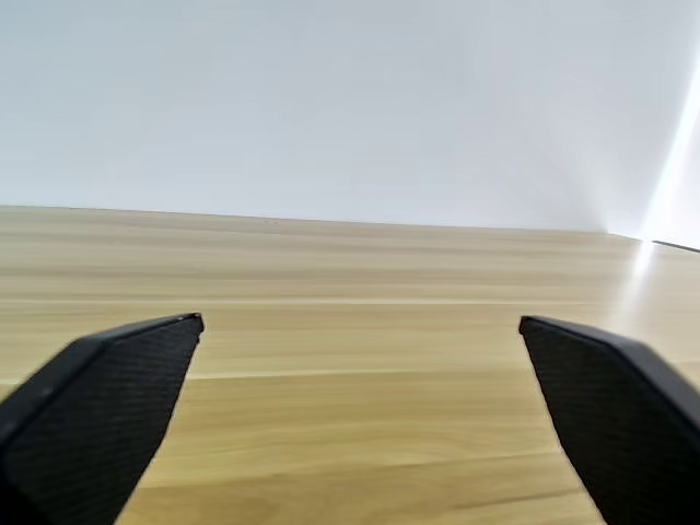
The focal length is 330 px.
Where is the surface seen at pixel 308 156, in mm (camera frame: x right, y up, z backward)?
(-82, 224, -583)

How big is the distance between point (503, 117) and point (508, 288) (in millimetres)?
386

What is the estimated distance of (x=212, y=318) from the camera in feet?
0.901

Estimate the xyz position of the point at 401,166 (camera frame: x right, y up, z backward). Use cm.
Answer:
(8.6, 21.7, -61.4)

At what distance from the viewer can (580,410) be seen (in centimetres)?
7.1

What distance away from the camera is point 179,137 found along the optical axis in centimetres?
54.0

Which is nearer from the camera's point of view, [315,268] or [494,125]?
[315,268]

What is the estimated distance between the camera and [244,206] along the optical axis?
59.8cm

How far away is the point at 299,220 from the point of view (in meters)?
0.619

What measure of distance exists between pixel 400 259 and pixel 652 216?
2.209ft

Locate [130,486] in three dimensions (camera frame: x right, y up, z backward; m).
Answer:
(-0.045, -0.041, -0.066)

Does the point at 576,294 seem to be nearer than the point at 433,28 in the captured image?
Yes

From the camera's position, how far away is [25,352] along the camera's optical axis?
21.9cm

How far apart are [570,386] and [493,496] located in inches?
4.20

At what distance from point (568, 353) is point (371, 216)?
583 millimetres

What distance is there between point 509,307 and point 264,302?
24.9 centimetres

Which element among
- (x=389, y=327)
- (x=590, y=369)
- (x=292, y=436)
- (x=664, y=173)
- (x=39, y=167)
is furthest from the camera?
(x=664, y=173)

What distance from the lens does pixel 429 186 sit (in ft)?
2.094

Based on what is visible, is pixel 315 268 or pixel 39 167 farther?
pixel 39 167

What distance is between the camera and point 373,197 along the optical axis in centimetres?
62.9

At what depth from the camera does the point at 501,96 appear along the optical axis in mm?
591

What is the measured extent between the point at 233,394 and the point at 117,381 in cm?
14.4

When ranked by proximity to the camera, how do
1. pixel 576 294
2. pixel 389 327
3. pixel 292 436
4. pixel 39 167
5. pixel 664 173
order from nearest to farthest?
pixel 292 436 < pixel 389 327 < pixel 576 294 < pixel 39 167 < pixel 664 173
